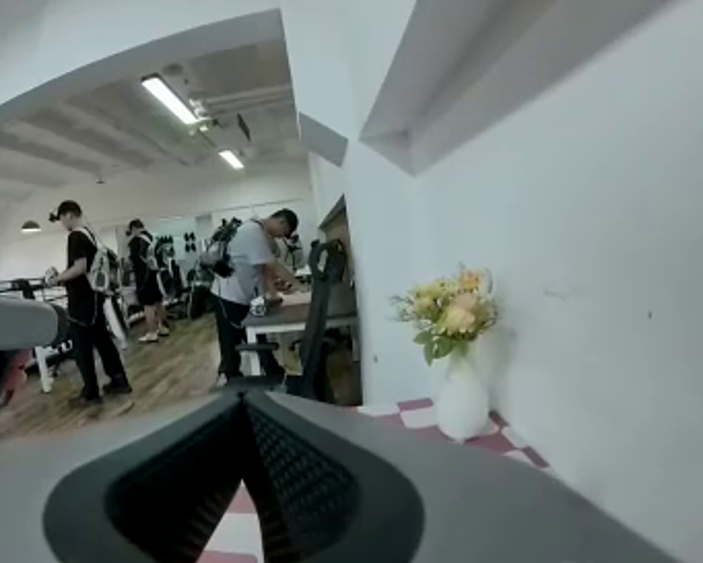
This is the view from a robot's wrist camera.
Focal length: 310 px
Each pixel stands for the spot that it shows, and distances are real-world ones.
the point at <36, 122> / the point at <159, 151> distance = 71.9 in.
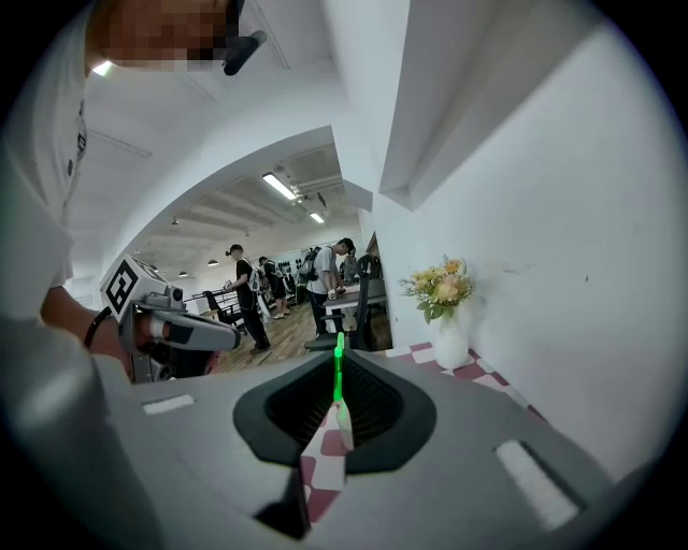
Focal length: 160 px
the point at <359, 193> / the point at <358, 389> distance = 42.6 in.
